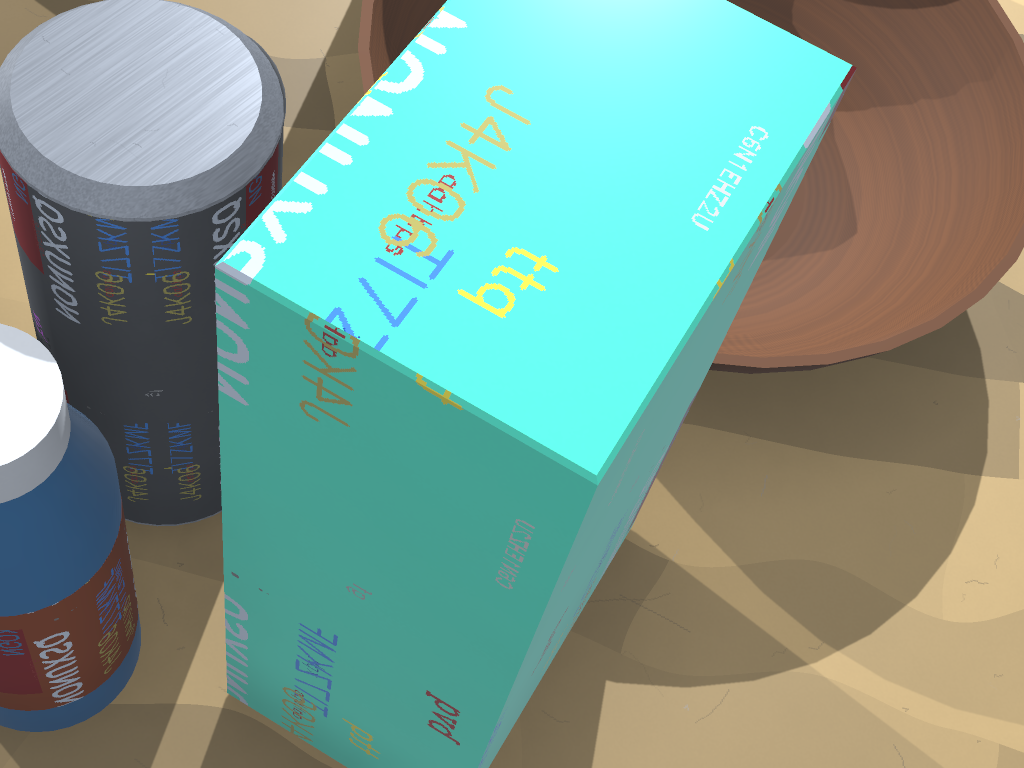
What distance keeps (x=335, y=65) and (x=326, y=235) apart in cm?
26.2

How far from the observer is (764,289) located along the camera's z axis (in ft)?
1.46

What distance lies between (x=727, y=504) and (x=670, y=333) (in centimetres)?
19.8

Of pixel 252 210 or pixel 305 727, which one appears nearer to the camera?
pixel 252 210

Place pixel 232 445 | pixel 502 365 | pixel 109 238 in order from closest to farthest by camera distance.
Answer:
1. pixel 502 365
2. pixel 232 445
3. pixel 109 238

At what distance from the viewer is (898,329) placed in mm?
403

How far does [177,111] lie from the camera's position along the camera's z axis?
11.10 inches

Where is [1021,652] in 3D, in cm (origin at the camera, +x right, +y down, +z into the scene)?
(13.2, 7.0, 40.2)

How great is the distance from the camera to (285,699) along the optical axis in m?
0.34

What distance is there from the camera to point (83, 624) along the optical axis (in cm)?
31.5

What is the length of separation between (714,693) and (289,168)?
0.627 ft

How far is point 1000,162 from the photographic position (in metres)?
0.44

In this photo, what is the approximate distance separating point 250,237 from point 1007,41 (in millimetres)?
304

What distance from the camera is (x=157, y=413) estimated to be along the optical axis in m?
0.33

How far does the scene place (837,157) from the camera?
0.47 m

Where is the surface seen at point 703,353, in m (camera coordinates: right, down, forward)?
(0.035, -0.006, 0.280)

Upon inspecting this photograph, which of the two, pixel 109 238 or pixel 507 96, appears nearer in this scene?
pixel 507 96
